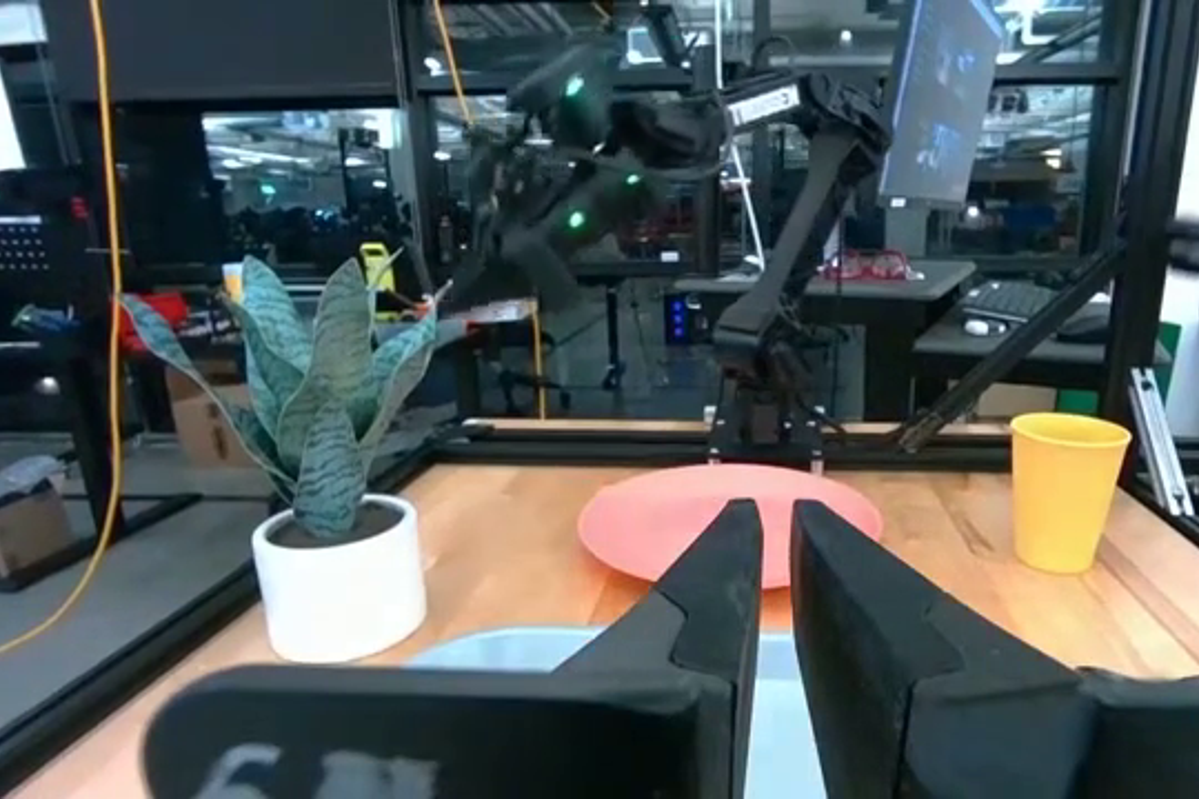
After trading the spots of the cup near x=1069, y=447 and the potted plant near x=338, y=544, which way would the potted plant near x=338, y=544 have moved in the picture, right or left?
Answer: right
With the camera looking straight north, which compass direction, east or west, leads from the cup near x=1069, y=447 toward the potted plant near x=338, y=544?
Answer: west
